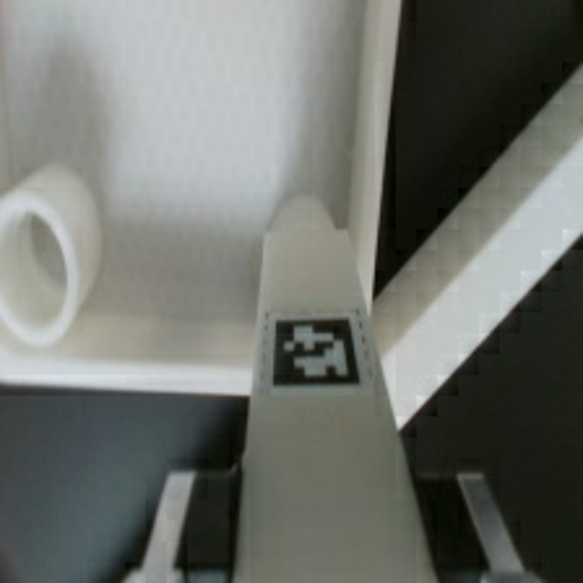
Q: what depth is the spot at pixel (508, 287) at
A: 16.3 cm, roughly.
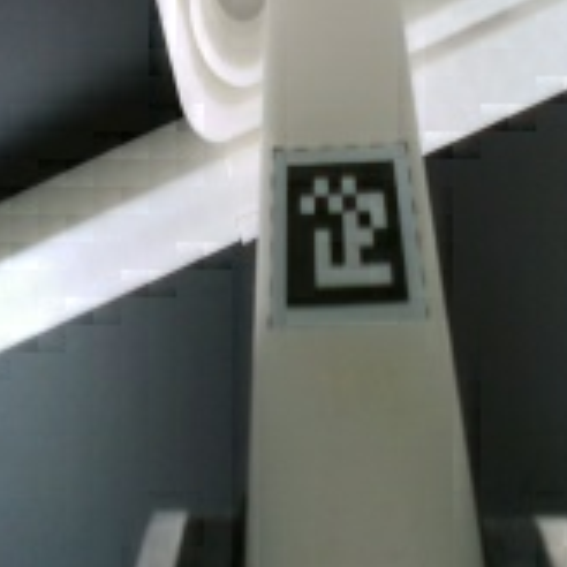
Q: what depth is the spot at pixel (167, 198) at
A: 20.1 cm, roughly.
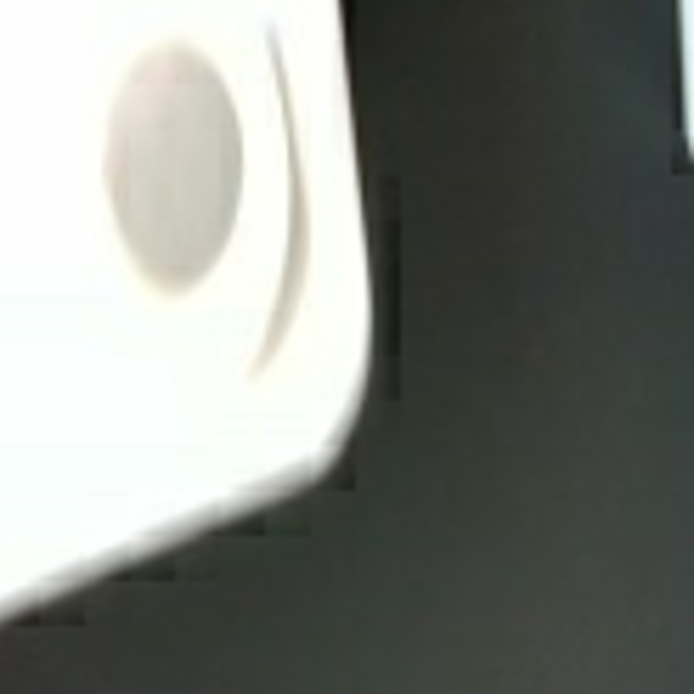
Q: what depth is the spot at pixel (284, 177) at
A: 14.9 cm, roughly.
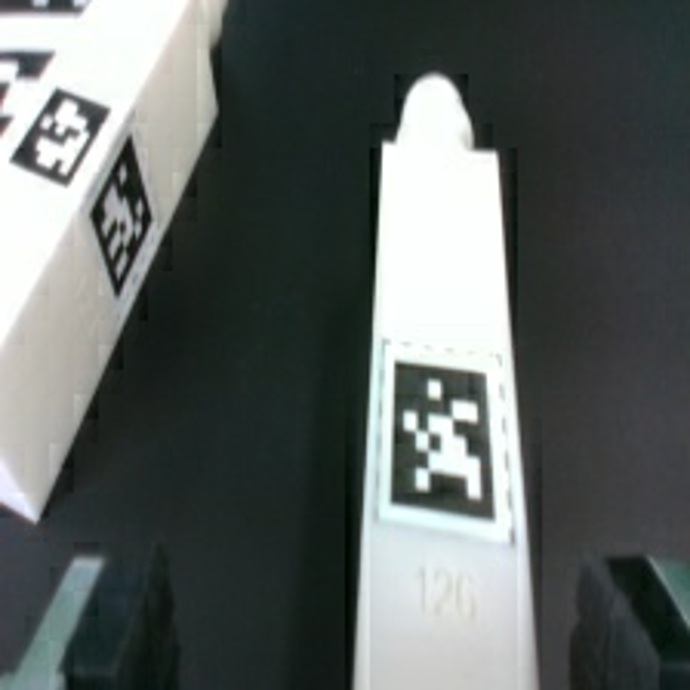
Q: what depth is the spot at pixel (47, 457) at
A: 12.6 cm, roughly.
